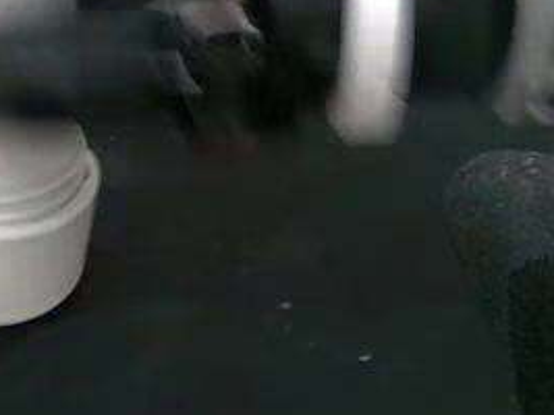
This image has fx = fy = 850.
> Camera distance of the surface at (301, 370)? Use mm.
About 280 millimetres
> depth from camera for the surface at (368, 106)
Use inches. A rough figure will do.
About 7 inches
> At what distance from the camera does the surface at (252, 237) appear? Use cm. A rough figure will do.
About 32 centimetres
